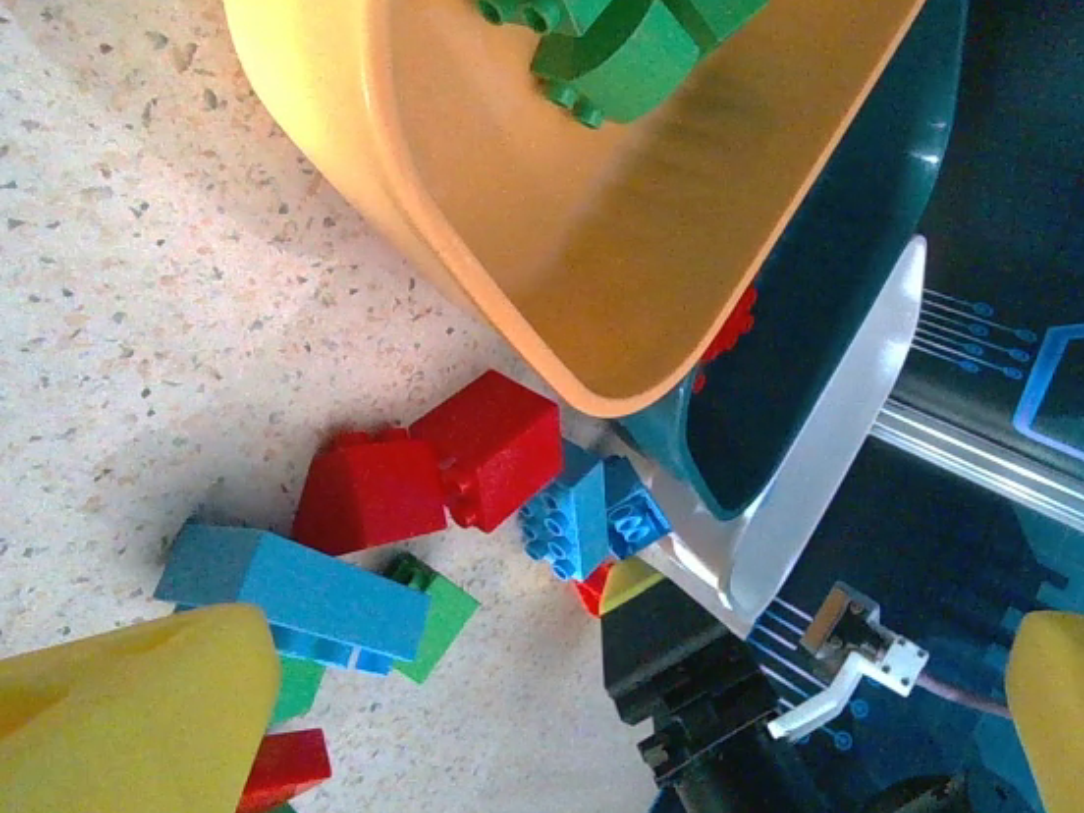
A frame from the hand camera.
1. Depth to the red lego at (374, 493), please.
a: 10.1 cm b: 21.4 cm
b: 21.4 cm
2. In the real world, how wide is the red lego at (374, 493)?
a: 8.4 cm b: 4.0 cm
b: 4.0 cm
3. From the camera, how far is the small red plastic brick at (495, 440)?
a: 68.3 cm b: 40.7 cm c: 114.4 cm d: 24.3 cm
d: 24.3 cm
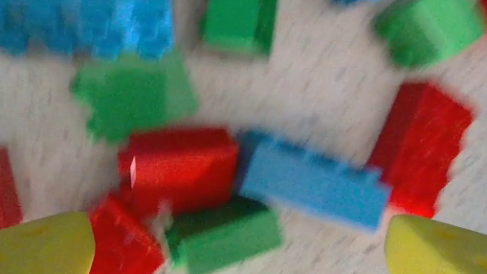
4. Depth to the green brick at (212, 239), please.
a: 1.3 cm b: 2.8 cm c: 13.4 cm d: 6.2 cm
c: 13.4 cm
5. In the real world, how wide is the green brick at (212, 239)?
2.2 cm
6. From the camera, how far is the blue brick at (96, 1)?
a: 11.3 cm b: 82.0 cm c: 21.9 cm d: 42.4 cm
a: 11.3 cm
